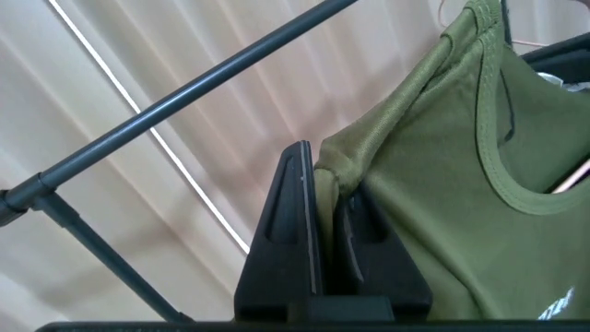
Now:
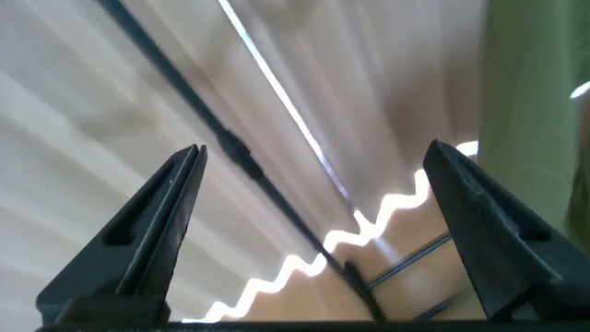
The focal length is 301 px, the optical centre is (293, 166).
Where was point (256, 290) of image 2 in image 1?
out of view
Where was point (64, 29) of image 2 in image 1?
[33, 216]
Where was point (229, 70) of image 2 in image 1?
[186, 236]
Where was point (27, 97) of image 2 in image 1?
out of view
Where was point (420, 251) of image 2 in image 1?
out of view
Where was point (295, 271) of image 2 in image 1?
out of view
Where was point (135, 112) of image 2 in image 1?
[90, 282]
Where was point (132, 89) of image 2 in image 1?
[90, 261]
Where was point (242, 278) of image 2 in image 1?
out of view
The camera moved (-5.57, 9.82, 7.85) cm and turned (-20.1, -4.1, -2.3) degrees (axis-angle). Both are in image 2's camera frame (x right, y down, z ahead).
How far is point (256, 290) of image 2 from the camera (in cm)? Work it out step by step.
Match in image 1: out of view, so can't triangulate
Depth ≈ 108.5 cm
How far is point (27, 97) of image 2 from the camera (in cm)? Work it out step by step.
Match in image 1: out of view, so can't triangulate
Depth ≈ 50.5 cm
